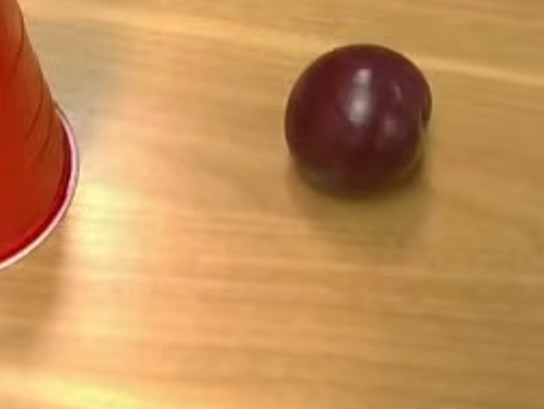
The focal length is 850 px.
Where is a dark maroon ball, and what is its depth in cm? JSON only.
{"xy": [355, 119], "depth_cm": 28.2}
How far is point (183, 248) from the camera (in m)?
0.30
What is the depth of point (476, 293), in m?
0.30
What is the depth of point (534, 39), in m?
0.35
